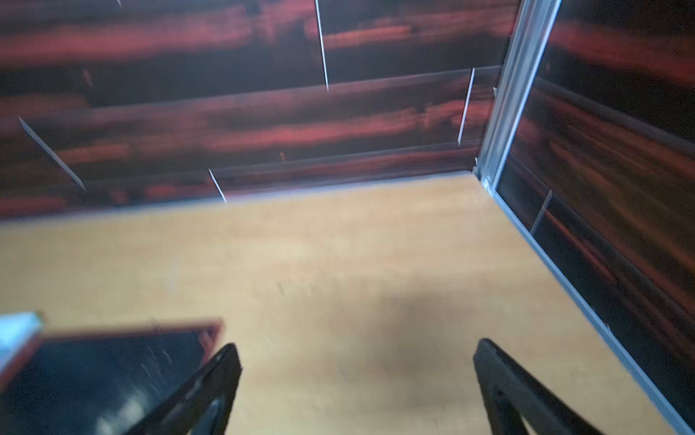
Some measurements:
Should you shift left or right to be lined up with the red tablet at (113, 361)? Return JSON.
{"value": "left"}
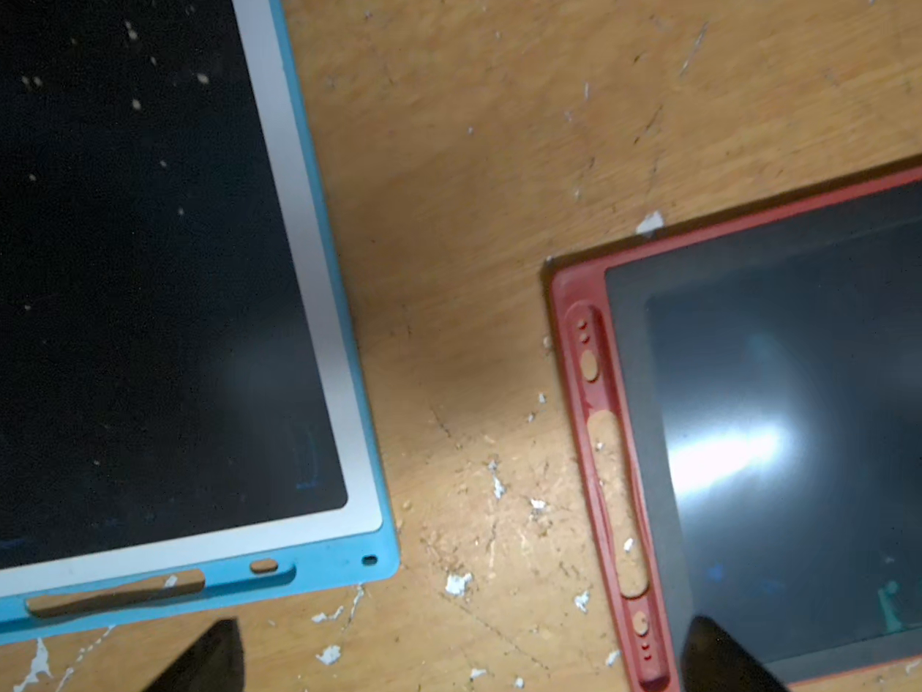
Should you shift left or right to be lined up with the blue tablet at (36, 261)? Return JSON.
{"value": "left"}
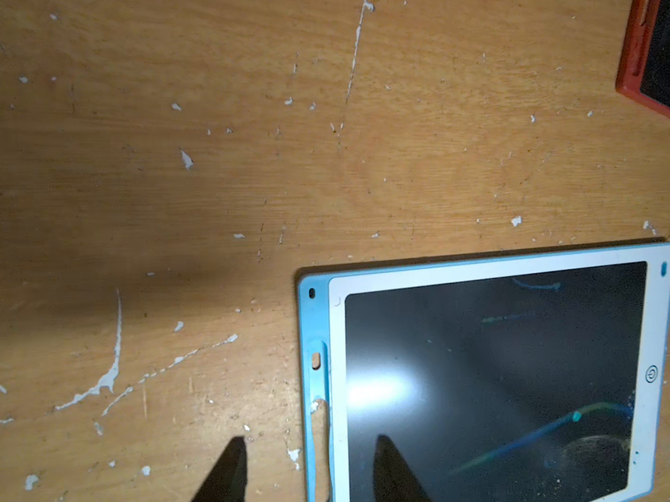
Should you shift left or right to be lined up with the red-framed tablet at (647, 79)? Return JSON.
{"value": "right"}
